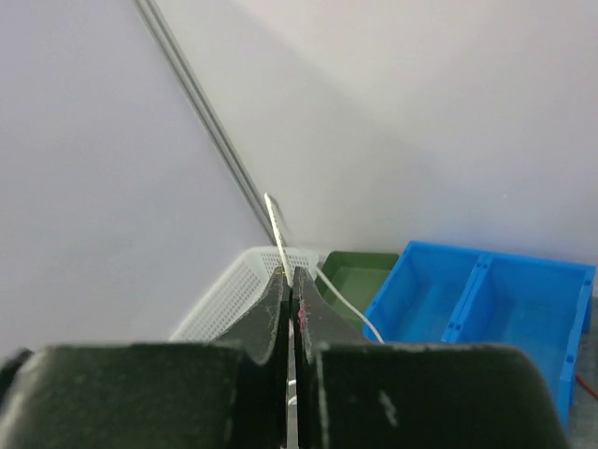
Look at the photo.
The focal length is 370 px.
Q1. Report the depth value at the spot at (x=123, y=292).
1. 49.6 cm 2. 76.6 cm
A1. 2.

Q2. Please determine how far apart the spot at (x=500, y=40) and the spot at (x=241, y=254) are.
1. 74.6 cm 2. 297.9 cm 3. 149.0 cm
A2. 1.

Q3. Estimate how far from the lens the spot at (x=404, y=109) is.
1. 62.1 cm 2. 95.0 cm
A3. 1.

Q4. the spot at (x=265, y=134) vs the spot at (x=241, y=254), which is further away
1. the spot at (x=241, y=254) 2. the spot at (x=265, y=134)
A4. 1.

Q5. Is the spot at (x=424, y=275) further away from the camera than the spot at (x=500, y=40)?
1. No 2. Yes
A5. 2.

